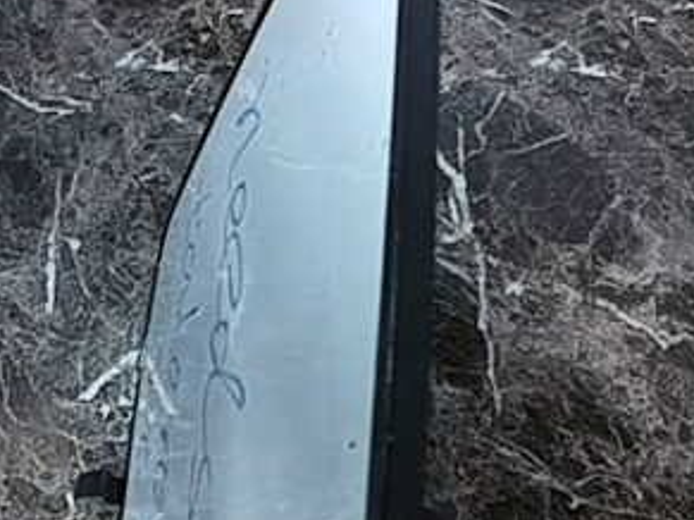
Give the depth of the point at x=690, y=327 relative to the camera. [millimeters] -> 372
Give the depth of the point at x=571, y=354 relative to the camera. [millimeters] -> 376
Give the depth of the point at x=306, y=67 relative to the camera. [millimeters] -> 166
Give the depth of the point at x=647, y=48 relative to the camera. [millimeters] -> 443
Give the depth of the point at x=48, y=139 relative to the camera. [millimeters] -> 472
